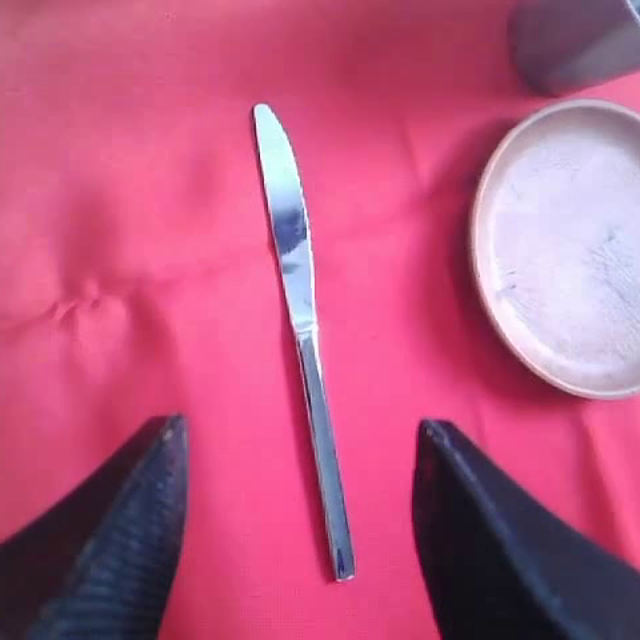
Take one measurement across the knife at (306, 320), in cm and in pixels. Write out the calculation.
True size ≈ 21.0 cm
Endpoints: (268, 105), (352, 576)
Apparent size = √((352 - 268)² + (576 - 105)²) = 478 px
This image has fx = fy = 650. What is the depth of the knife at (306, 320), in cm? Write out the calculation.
Depth = focal length × true size / apparent size = 650 × 21.0 / 478 = 28.6 cm
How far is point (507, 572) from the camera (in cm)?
7.5
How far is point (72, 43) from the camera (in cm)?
26.9
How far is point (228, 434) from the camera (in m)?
0.275
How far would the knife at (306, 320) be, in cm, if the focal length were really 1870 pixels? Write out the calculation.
Depth = focal length × true size / apparent size = 1870 × 21.0 / 478 = 82.2 cm
